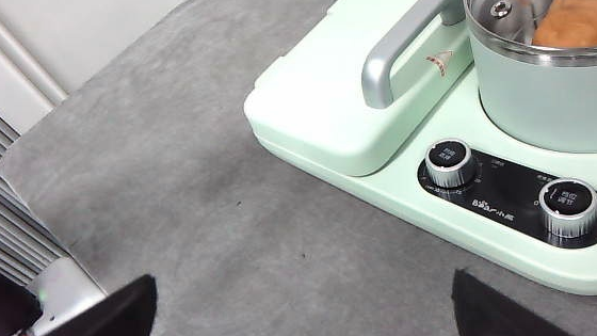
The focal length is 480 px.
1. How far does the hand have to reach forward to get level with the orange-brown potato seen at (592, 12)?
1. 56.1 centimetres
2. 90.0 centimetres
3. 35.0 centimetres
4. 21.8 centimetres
4.
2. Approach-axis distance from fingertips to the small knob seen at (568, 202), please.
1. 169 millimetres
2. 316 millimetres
1.
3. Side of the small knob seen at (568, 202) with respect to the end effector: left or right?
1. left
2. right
2.
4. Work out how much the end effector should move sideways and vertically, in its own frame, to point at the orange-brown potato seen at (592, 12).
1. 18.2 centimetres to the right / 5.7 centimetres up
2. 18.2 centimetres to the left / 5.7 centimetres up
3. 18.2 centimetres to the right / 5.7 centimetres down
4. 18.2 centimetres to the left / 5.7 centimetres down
1.
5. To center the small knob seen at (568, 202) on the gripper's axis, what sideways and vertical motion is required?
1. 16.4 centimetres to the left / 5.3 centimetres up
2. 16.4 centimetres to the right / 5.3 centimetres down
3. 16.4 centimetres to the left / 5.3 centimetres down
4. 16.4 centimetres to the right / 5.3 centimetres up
2.
